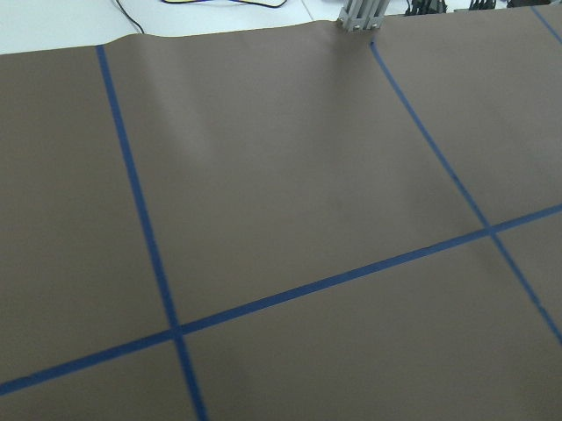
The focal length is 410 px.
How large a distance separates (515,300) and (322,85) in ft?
1.22

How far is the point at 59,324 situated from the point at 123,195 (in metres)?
0.15

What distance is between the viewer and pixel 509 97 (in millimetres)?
646

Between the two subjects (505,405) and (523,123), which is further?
(523,123)

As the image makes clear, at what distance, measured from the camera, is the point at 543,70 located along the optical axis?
0.70m

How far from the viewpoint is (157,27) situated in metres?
0.73

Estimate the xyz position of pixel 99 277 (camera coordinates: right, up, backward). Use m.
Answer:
(-0.181, -0.064, -0.407)

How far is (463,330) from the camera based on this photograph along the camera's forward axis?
44.7 cm

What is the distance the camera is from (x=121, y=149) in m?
0.48

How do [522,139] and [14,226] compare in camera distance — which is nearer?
[14,226]

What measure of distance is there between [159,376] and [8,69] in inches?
16.53

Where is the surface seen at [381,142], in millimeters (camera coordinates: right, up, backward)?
(136, 96, -555)

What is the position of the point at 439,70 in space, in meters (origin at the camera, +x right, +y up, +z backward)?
(0.250, 0.226, -0.646)

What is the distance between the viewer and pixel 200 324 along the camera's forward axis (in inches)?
15.86

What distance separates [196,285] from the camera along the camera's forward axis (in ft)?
1.38

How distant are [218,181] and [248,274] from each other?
12.1cm

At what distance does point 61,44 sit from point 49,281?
0.47 m

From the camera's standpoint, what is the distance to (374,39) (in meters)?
0.65

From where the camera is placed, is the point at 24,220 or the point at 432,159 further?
the point at 432,159

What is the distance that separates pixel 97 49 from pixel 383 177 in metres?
0.41

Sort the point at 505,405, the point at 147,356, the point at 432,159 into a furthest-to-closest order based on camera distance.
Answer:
the point at 432,159 → the point at 505,405 → the point at 147,356

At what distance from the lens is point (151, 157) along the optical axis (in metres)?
0.48

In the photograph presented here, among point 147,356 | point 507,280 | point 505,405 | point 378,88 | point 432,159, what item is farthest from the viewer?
point 378,88
